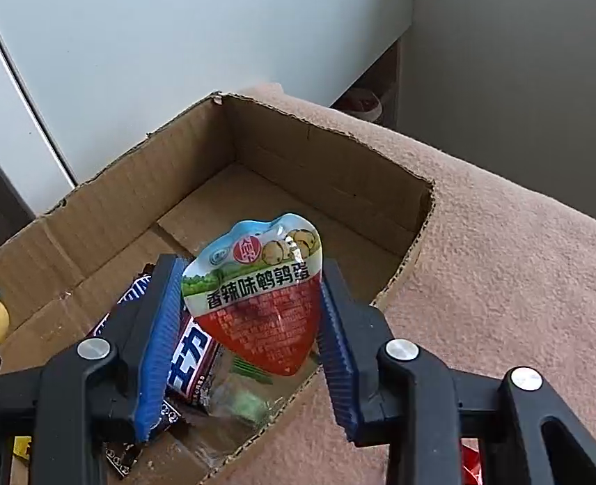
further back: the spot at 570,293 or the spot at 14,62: spot at 570,293
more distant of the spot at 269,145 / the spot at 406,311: spot at 269,145
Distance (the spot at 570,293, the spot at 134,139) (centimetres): 33
